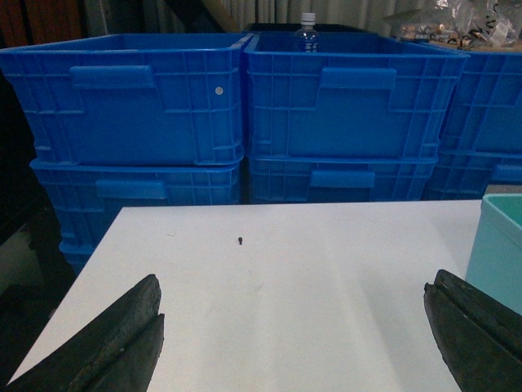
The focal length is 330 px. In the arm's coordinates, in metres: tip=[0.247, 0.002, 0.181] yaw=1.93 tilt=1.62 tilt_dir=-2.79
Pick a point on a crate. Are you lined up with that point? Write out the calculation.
Crate: pixel (122, 100)
Spot straight below the gripper: below the picture
Gap right in the picture ≈ -0.201 m
Gap up in the picture ≈ 0.376 m
Picture right, in the arm's axes = (cos(yaw), sin(yaw)) = (cos(1.93), sin(1.93)) = (-0.352, 0.936)
Picture up, in the arm's axes = (-sin(yaw), cos(yaw)) = (-0.936, -0.352)
Move = gap right * picture right + gap up * picture up = -0.201 * (-0.352, 0.936) + 0.376 * (-0.936, -0.352) = (-0.281, -0.320) m
Goal = tip + move = (0.247, 0.002) + (-0.281, -0.320) = (-0.034, -0.318) m
Length of the move = sqrt((-0.281)^2 + (-0.320)^2) = 0.426 m
Lined up (within 0.02 m)? 0.426 >= 0.02, so no
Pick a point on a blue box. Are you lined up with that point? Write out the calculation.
Blue box: pixel (292, 180)
Spot straight below the gripper: below the picture
Gap right in the picture ≈ 0.027 m
Gap up in the picture ≈ 0.421 m
Picture right, in the arm's axes = (cos(yaw), sin(yaw)) = (cos(1.93), sin(1.93)) = (-0.352, 0.936)
Picture up, in the arm's axes = (-sin(yaw), cos(yaw)) = (-0.936, -0.352)
Move = gap right * picture right + gap up * picture up = 0.027 * (-0.352, 0.936) + 0.421 * (-0.936, -0.352) = (-0.404, -0.123) m
Goal = tip + move = (0.247, 0.002) + (-0.404, -0.123) = (-0.157, -0.121) m
Length of the move = sqrt((-0.404)^2 + (-0.123)^2) = 0.422 m
Lined up (within 0.02 m)? 0.422 >= 0.02, so no
